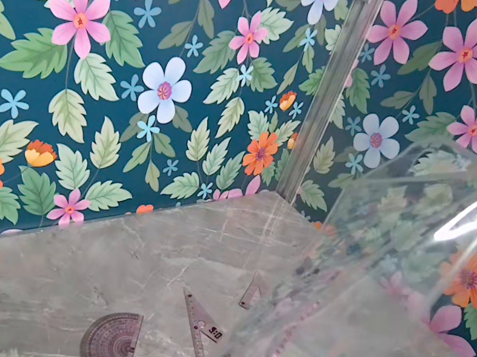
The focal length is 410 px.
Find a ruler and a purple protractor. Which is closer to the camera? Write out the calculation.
Ruler: pixel (203, 326), depth ≈ 51.0 cm
Purple protractor: pixel (110, 339), depth ≈ 45.6 cm
Compare the depths: 45.6 < 51.0
Closer to the camera: purple protractor
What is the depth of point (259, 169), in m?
0.811
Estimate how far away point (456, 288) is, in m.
0.687
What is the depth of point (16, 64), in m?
0.449
